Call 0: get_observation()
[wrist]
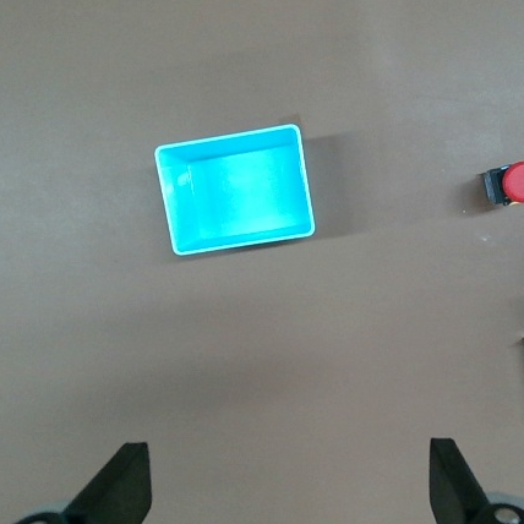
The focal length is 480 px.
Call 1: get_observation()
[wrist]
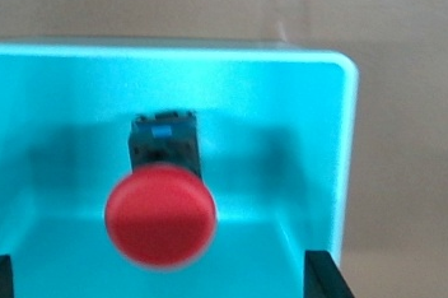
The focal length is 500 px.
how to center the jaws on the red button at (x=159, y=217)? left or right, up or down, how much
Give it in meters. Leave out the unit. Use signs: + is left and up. [0.001, 0.013]
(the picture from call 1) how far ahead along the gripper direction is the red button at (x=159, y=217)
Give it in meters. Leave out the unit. 0.010
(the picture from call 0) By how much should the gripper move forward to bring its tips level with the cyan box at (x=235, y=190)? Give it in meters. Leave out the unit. 0.381
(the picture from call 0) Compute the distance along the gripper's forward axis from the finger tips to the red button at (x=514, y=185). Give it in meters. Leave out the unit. 0.295
